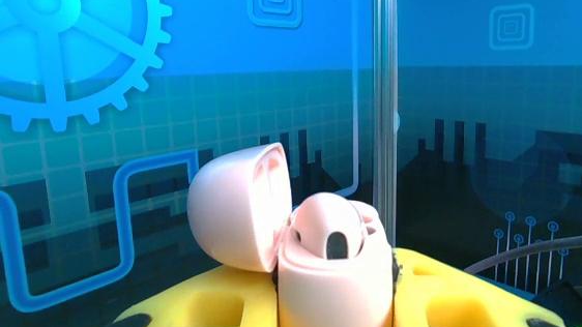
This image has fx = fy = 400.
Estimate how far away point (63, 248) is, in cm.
47.2
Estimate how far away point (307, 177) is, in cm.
75.8
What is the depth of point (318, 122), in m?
0.77
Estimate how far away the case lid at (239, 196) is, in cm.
7.8
